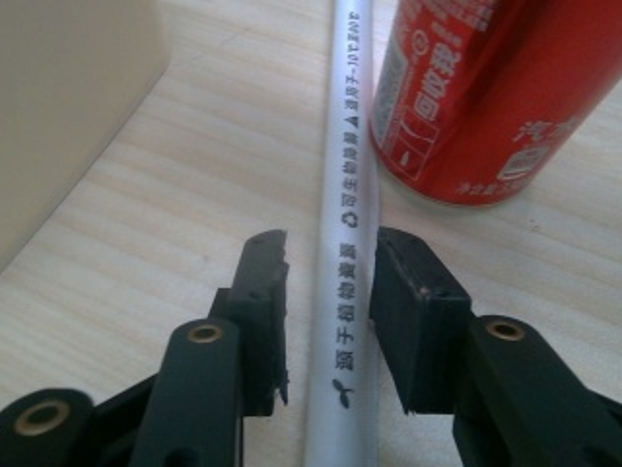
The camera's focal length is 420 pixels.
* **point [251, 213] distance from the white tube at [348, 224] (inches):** 1.5
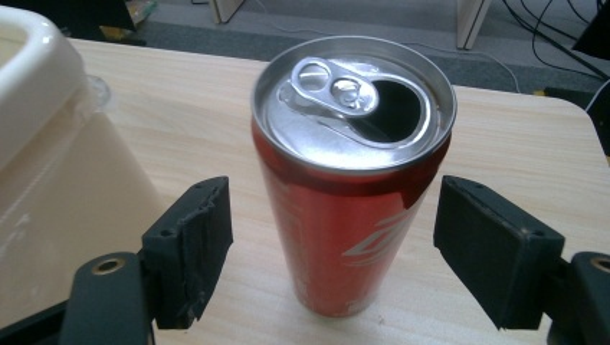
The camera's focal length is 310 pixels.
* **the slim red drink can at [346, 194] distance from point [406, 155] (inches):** 0.7
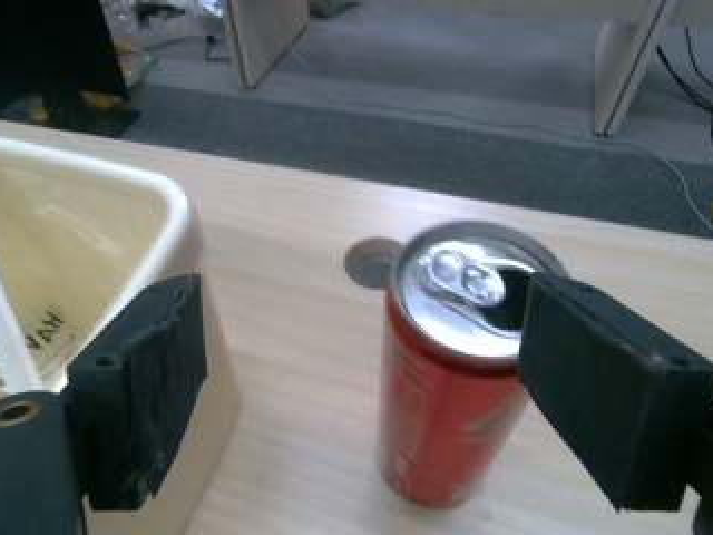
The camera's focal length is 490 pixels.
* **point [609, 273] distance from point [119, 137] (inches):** 61.7
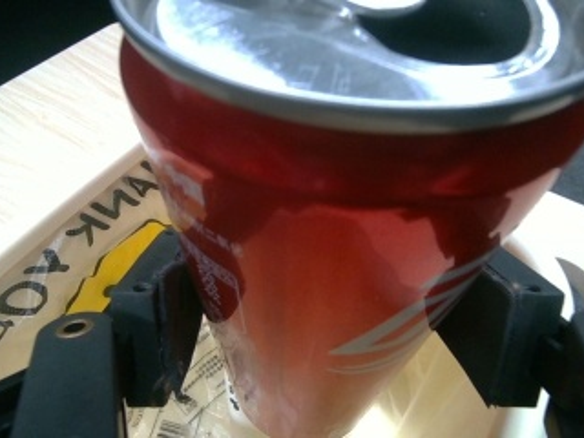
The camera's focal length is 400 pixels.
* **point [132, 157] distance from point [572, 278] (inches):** 11.6
